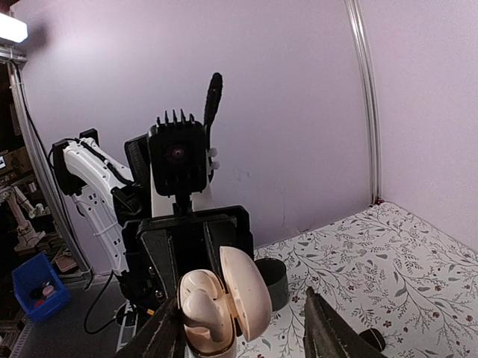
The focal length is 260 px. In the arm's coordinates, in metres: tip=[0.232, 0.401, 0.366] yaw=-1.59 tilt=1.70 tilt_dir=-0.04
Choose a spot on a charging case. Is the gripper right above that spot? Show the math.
Charging case: at (237, 294)
Where the gripper would land: (243, 307)
Offset right in the image ≈ -0.001 m
Offset up in the image ≈ 0.004 m
Image right, in the arm's axes = (cos(yaw), sin(yaw)) = (cos(-1.59), sin(-1.59)) = (-0.019, -1.000)
Image up, in the arm's axes = (-sin(yaw), cos(yaw)) = (1.000, -0.019)
Move = offset right · image right + offset up · image up = -0.001 · (-0.019, -1.000) + 0.004 · (1.000, -0.019) = (0.004, 0.001) m
Target = tip + move = (0.232, 0.401) + (0.004, 0.001) = (0.236, 0.402) m
Distance to move = √(0.004² + 0.001²) = 0.004 m
Lined up (within 0.02 m)? 0.004 < 0.02, so yes
